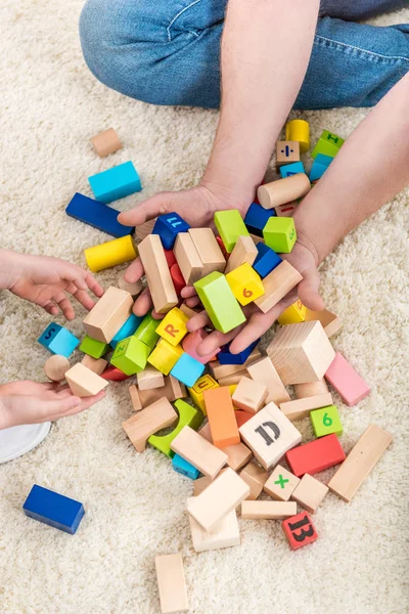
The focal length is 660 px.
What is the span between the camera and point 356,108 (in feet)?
4.15

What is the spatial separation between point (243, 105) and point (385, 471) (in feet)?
2.06

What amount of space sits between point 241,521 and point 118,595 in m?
0.19

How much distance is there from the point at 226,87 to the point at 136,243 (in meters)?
0.31

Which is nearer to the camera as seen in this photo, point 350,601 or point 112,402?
point 350,601

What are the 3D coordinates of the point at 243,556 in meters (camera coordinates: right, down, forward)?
(0.05, 0.34, 0.90)

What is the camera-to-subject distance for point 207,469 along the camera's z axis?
3.00 ft

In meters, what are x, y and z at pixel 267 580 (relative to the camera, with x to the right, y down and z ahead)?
(0.08, 0.37, 0.88)

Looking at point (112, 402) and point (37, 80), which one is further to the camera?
point (37, 80)

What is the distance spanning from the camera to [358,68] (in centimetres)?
121

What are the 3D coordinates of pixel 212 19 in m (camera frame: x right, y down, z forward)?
(0.01, -0.53, 1.22)

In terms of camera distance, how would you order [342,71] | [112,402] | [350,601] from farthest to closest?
[342,71]
[112,402]
[350,601]

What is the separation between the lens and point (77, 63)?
134cm

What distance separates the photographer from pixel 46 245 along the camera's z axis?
3.85 ft

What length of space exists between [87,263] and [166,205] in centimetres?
18

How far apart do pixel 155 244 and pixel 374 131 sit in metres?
0.40

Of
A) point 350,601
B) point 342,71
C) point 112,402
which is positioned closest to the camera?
point 350,601

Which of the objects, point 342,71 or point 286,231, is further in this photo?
point 342,71

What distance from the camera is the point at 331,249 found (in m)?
1.09

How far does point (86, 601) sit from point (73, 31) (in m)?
1.09

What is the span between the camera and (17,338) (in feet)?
3.59

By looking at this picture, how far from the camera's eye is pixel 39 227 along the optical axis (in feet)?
3.90

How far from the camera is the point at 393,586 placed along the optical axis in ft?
2.87
